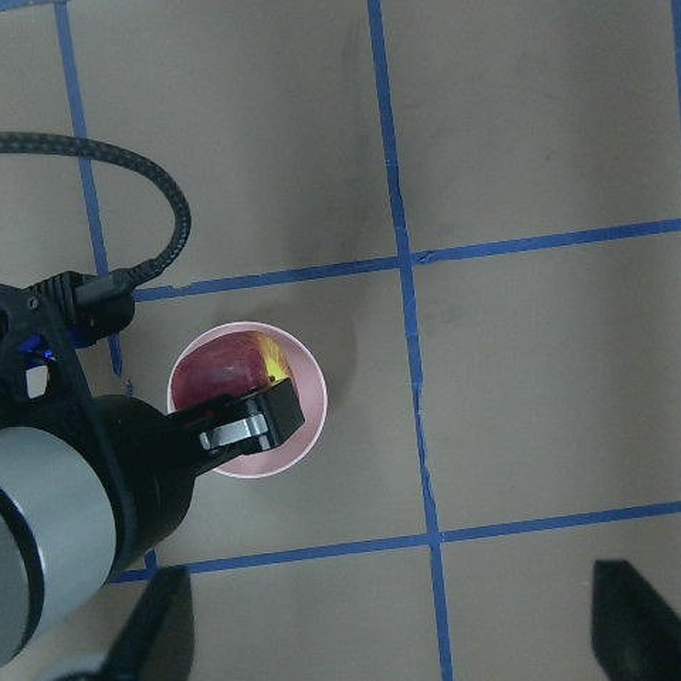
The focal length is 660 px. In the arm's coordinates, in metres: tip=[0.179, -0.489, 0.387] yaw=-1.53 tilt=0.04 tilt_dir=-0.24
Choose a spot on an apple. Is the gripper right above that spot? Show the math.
Apple: pixel (240, 362)
Where the gripper would land: (352, 384)
Error right in the image ~ -0.081 m
Error up in the image ~ 0.025 m
Image right, in the arm's axes = (cos(yaw), sin(yaw)) = (cos(-1.53), sin(-1.53)) = (0.041, -0.999)
Image up, in the arm's axes = (-sin(yaw), cos(yaw)) = (0.999, 0.041)
Move = error right * image right + error up * image up = -0.081 * (0.041, -0.999) + 0.025 * (0.999, 0.041) = (0.022, 0.082) m
New position = tip + move = (0.179, -0.489) + (0.022, 0.082) = (0.201, -0.407) m
Length of the move = sqrt(0.022**2 + 0.082**2) = 0.085 m
Lined up (within 0.02 m)? 0.085 >= 0.02, so no
